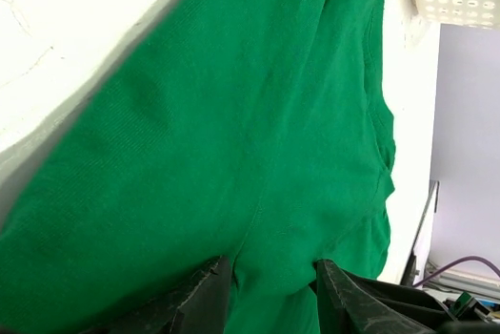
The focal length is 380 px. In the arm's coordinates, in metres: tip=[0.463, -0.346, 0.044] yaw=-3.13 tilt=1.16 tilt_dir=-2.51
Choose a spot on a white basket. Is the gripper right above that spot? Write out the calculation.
White basket: pixel (483, 10)
Where the gripper would land: (239, 258)
Gap right in the picture ~ 0.268 m
Gap up in the picture ~ 0.133 m
Picture right, in the arm's axes = (cos(yaw), sin(yaw)) = (cos(-3.13), sin(-3.13)) = (-1.000, -0.012)
Picture up, in the arm's axes = (-sin(yaw), cos(yaw)) = (0.012, -1.000)
Move = gap right * picture right + gap up * picture up = 0.268 * (-1.000, -0.012) + 0.133 * (0.012, -1.000) = (-0.266, -0.136) m
Goal = tip + move = (0.463, -0.346) + (-0.266, -0.136) = (0.197, -0.482) m
Distance to move = sqrt((-0.266)**2 + (-0.136)**2) = 0.299 m
Lined up (within 0.02 m)? 0.299 >= 0.02, so no
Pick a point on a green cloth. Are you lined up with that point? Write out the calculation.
Green cloth: pixel (235, 139)
Where the gripper would land: (239, 258)
Gap right in the picture ~ -0.002 m
Gap up in the picture ~ 0.049 m
Picture right, in the arm's axes = (cos(yaw), sin(yaw)) = (cos(-3.13), sin(-3.13)) = (-1.000, -0.012)
Picture up, in the arm's axes = (-sin(yaw), cos(yaw)) = (0.012, -1.000)
Move = gap right * picture right + gap up * picture up = -0.002 * (-1.000, -0.012) + 0.049 * (0.012, -1.000) = (0.003, -0.049) m
Goal = tip + move = (0.463, -0.346) + (0.003, -0.049) = (0.466, -0.395) m
Distance to move = sqrt(0.003**2 + (-0.049)**2) = 0.049 m
Lined up (within 0.02 m)? 0.049 >= 0.02, so no
